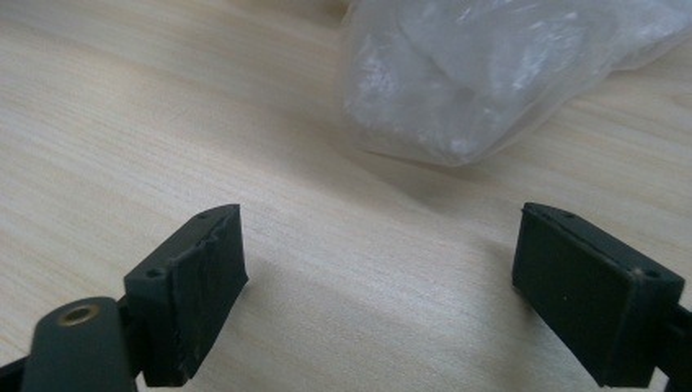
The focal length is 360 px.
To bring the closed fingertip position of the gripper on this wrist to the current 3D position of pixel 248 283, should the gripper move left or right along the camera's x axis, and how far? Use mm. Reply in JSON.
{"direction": "left", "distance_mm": 39}

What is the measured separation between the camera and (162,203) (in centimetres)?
12.2

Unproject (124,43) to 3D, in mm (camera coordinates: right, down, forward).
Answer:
(-100, -70, 160)

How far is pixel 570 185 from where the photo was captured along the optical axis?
0.120m

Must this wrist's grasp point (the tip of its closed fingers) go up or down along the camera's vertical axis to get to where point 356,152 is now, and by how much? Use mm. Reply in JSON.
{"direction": "up", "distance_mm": 25}

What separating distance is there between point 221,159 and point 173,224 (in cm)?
2.8

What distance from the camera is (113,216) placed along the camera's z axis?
0.120m

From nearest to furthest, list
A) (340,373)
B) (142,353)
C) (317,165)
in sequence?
(142,353), (340,373), (317,165)

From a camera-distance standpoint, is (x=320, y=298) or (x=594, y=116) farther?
(x=594, y=116)

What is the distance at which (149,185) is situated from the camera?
0.125 metres

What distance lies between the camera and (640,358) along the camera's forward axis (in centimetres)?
6.3

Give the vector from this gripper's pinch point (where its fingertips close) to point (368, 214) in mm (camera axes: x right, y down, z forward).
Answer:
(-1, -3, 6)

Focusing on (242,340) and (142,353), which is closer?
(142,353)

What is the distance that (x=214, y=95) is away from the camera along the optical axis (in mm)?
144

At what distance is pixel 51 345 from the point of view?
0.052 meters

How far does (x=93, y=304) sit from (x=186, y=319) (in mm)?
15

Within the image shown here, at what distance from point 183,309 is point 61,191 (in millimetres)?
96

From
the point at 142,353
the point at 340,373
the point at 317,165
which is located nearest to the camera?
the point at 142,353

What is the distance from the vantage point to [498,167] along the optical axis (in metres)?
0.124

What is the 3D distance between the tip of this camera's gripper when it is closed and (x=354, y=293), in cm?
2.2

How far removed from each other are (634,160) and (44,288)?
20.0 cm

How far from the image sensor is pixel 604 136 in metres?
0.129

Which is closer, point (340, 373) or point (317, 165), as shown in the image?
point (340, 373)

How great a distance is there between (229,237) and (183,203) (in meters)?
0.049

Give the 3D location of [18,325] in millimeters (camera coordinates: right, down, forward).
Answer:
(-97, 38, 105)

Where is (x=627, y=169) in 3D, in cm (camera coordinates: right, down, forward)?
(9.9, -1.0, 12.3)

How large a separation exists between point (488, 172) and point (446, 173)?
15 millimetres
